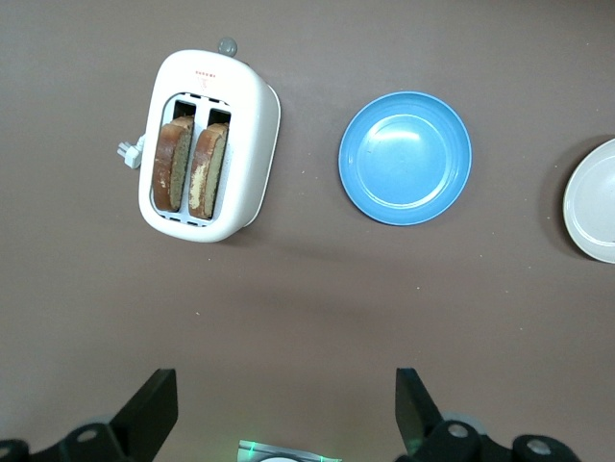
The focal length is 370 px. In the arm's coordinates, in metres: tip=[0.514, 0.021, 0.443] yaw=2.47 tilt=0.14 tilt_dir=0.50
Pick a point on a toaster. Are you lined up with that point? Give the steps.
Toaster: pixel (208, 86)
Going straight down, the gripper lands at: (319, 212)
Gap right in the image ≈ -0.118 m
Gap up in the image ≈ 0.172 m
Image right, in the arm's axes = (cos(yaw), sin(yaw)) = (cos(2.47), sin(2.47)) = (-0.783, 0.622)
Image up, in the arm's axes = (-sin(yaw), cos(yaw)) = (-0.622, -0.783)
Move = gap right · image right + gap up · image up = -0.118 · (-0.783, 0.622) + 0.172 · (-0.622, -0.783) = (-0.015, -0.208) m
New position = tip + move = (0.514, 0.021) + (-0.015, -0.208) = (0.499, -0.187) m
Distance to move = √((-0.015)² + (-0.208)²) = 0.209 m
Lined up (within 0.02 m)? 0.209 ≥ 0.02, so no
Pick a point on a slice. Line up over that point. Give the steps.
Slice: pixel (174, 140)
Going straight down, the gripper lands at: (319, 212)
Gap right in the image ≈ -0.145 m
Gap up in the image ≈ 0.112 m
Image right, in the arm's axes = (cos(yaw), sin(yaw)) = (cos(2.47), sin(2.47)) = (-0.783, 0.622)
Image up, in the arm's axes = (-sin(yaw), cos(yaw)) = (-0.622, -0.783)
Move = gap right · image right + gap up · image up = -0.145 · (-0.783, 0.622) + 0.112 · (-0.622, -0.783) = (0.044, -0.178) m
New position = tip + move = (0.514, 0.021) + (0.044, -0.178) = (0.558, -0.157) m
Distance to move = √(0.044² + (-0.178)²) = 0.183 m
Lined up to begin with (within 0.02 m)? 0.183 ≥ 0.02, so no
